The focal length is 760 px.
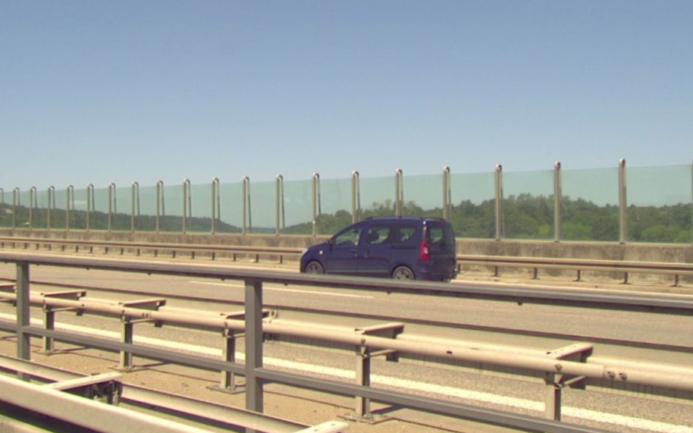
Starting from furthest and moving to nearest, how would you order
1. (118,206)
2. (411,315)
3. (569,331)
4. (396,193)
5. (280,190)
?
(118,206) → (280,190) → (396,193) → (411,315) → (569,331)

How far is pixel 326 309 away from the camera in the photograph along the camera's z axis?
14.2 meters

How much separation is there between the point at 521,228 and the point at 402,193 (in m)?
11.4

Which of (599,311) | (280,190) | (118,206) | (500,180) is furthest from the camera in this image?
(118,206)

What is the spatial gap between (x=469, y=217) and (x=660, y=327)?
6.21 metres

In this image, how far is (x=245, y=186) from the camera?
32.9 m

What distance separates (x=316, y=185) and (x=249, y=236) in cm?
417

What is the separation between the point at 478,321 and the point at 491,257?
4730mm

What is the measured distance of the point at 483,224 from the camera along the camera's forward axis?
17507 mm

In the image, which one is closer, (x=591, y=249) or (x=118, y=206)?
(x=591, y=249)

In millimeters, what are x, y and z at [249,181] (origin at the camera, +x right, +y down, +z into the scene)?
(-4322, -1502, 33137)

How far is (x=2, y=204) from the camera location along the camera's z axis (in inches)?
1826

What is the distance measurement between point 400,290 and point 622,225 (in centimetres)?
839

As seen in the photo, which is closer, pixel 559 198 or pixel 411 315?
pixel 411 315

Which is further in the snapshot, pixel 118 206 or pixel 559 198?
pixel 118 206

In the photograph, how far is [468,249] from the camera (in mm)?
17527

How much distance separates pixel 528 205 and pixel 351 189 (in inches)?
291

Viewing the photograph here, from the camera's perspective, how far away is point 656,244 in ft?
74.6

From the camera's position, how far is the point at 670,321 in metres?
13.0

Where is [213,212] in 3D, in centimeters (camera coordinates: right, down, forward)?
(-607, -18, 3406)

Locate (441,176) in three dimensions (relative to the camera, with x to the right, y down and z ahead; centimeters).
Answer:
(329, -139, 2678)

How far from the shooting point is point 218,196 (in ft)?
112

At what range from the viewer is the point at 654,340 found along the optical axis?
429 inches
